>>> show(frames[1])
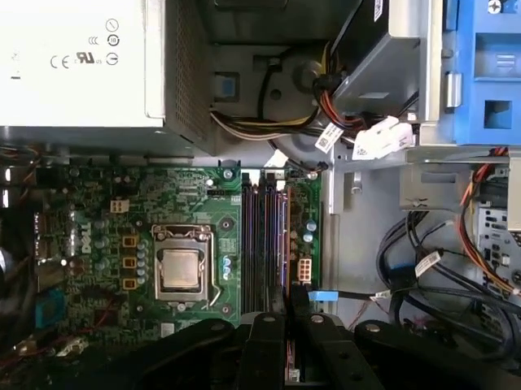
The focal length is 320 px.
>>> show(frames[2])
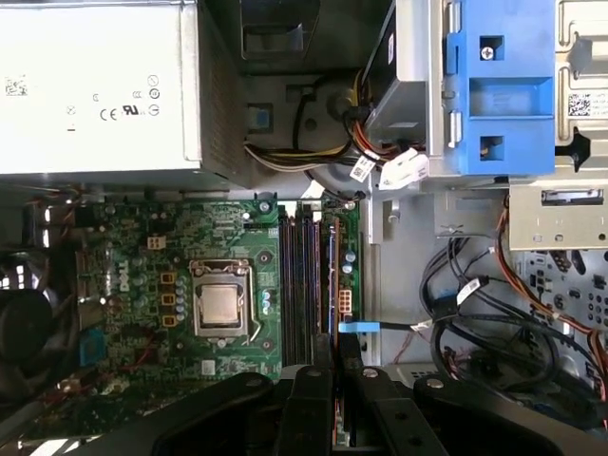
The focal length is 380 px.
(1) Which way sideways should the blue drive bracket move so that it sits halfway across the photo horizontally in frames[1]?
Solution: Left.
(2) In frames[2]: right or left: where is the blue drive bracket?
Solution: Right.
